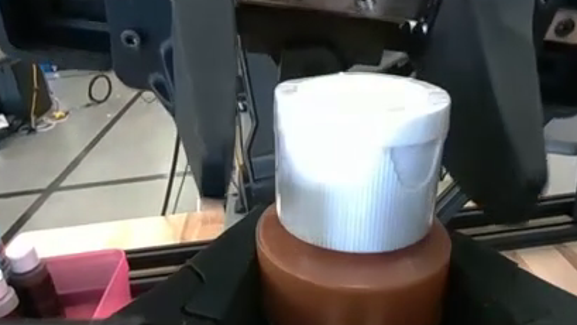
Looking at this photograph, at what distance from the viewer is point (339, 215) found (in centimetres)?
6.6

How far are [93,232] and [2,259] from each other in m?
0.203

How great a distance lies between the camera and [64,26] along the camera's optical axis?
0.456 feet

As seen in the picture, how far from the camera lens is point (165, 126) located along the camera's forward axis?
3.634 metres

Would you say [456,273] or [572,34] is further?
[572,34]

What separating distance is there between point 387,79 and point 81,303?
1.767ft

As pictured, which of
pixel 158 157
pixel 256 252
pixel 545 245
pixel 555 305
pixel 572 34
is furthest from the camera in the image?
pixel 158 157

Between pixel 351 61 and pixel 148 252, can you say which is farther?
pixel 148 252

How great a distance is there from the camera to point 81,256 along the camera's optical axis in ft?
1.654

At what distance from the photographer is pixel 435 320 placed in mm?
78

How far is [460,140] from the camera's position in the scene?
91 millimetres

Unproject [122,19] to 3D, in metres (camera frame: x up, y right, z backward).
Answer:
(0.037, -0.043, -0.117)

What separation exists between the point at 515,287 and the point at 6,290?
48.6cm

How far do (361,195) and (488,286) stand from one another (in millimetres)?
24

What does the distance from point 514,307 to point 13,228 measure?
9.279 ft

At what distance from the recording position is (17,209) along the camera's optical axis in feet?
8.607

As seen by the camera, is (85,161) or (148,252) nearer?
(148,252)

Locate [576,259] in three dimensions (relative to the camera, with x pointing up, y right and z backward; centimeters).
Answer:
(-10.6, 31.7, -49.8)

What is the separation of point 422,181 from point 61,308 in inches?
21.00

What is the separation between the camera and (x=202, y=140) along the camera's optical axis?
6.6cm

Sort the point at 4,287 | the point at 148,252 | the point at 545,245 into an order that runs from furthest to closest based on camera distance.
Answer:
the point at 148,252 → the point at 545,245 → the point at 4,287

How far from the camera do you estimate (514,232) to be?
1.738ft

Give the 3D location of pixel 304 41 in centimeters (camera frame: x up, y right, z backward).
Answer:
(3.8, 0.5, -14.2)
